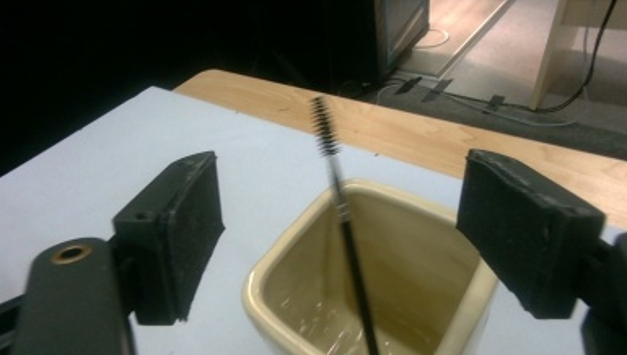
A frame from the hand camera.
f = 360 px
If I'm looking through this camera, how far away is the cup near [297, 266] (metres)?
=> 0.162 m
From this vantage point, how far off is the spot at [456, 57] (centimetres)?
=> 175.3 cm
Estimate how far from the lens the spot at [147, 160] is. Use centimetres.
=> 40.9 cm
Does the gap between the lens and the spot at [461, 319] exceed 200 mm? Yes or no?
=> no
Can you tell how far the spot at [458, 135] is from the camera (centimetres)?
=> 37.1 cm
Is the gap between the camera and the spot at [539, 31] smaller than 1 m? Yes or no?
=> no
